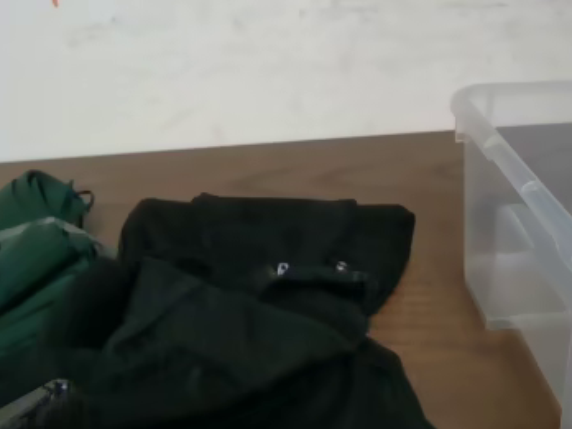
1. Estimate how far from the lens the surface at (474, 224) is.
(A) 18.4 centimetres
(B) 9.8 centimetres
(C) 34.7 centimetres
C
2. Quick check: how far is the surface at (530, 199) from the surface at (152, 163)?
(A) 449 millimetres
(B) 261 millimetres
A
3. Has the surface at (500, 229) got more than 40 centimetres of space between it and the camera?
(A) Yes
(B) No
B
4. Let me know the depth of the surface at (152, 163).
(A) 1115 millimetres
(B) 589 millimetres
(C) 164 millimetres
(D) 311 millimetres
B
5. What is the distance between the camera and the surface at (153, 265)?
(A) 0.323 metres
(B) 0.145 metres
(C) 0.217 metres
A
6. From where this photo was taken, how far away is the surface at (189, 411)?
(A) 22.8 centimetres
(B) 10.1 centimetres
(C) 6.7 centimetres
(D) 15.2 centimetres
A
